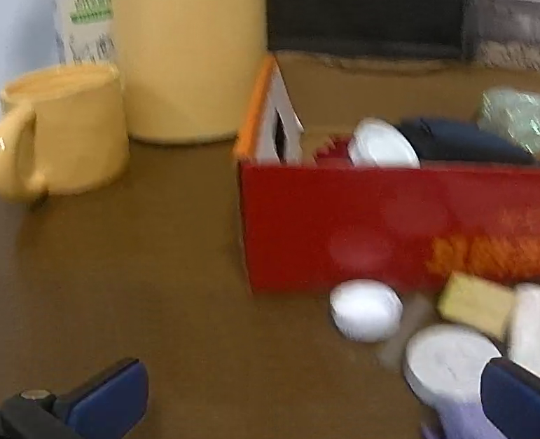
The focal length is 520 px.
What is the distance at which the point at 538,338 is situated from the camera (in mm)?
192

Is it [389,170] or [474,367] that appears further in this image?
[389,170]

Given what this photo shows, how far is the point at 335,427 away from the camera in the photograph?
18.1 centimetres

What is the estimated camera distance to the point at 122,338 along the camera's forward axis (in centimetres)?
22.9

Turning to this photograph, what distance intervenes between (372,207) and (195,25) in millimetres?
249

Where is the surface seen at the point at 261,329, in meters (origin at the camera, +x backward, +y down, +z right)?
(-0.232, 0.049, -0.004)

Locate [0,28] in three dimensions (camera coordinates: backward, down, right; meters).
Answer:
(-0.663, -0.281, -0.403)

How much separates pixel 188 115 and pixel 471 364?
309mm

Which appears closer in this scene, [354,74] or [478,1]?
[354,74]

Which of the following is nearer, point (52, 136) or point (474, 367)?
point (474, 367)

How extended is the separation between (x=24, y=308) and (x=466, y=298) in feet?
0.719

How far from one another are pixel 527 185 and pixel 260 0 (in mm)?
296

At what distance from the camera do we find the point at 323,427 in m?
0.181

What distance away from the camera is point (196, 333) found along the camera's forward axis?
0.231m

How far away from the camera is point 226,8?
0.395 meters

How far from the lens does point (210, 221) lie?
0.321 m

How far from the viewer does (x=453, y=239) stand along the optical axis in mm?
227

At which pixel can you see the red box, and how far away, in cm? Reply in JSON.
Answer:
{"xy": [508, 232], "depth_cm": 22.4}
